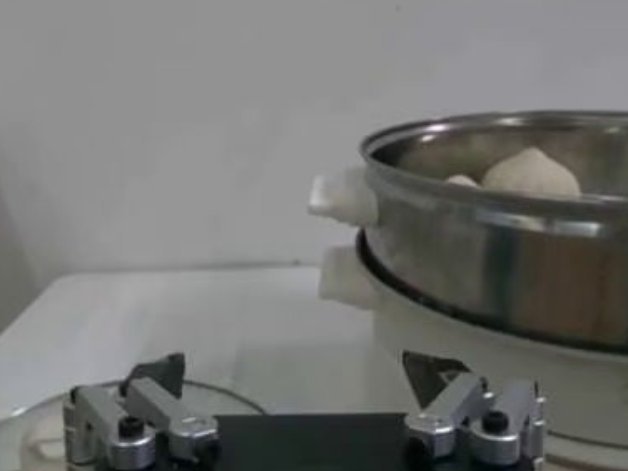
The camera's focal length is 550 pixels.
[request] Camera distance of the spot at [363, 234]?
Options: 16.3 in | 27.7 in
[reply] 16.3 in
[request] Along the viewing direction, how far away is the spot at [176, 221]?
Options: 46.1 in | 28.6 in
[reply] 28.6 in
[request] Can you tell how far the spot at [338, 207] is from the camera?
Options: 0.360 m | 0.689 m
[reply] 0.360 m
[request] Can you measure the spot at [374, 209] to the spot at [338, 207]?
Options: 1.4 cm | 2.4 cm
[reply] 2.4 cm
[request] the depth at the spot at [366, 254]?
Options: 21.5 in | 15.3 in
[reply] 15.3 in
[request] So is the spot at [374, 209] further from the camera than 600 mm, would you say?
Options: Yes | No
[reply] No
